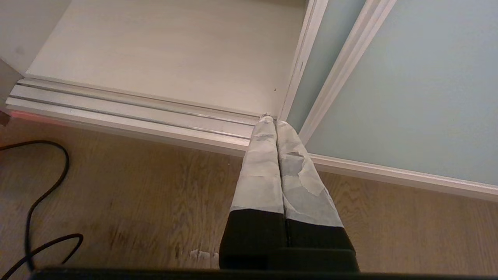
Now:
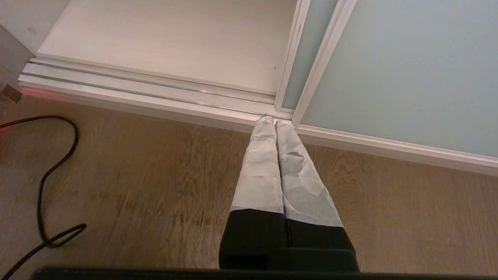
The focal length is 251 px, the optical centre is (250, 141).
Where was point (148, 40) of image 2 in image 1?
[142, 60]
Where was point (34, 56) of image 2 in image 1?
[23, 77]
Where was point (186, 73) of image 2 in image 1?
[182, 96]
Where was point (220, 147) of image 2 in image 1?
[218, 174]
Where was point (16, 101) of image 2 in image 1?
[4, 124]
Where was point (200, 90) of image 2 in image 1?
[195, 113]
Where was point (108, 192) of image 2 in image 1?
[100, 223]
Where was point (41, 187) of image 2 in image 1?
[29, 217]
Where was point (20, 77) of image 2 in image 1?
[8, 101]
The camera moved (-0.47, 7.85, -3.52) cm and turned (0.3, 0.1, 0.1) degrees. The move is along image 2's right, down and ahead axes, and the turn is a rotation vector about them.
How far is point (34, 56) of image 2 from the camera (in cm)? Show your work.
Same point in image 1: (23, 77)
Lens distortion: small
With the camera's turn undone = (23, 77) rotated by (-0.3, -0.1, -0.1) degrees = (22, 79)
Parallax in y = 79 - 56 = 23 px
Pixels from centre = 79 - 141 = -62 px
Depth = (focal length · move down - pixels from centre · move ahead) / parallax = (251 · 7.85 - (-62) · (-3.52)) / 23 = (1970.35 - 218.24) / 23 = 1752.11 / 23 = 76.2 cm
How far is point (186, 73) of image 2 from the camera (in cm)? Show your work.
Same point in image 1: (182, 96)
Lens distortion: small
With the camera's turn undone = (182, 96) rotated by (-0.3, -0.1, -0.1) degrees = (182, 97)
Parallax in y = 97 - 73 = 24 px
Pixels from centre = 97 - 141 = -44 px
Depth = (focal length · move down - pixels from centre · move ahead) / parallax = (251 · 7.85 - (-44) · (-3.52)) / 24 = (1970.35 - 154.88) / 24 = 1815.47 / 24 = 75.6 cm
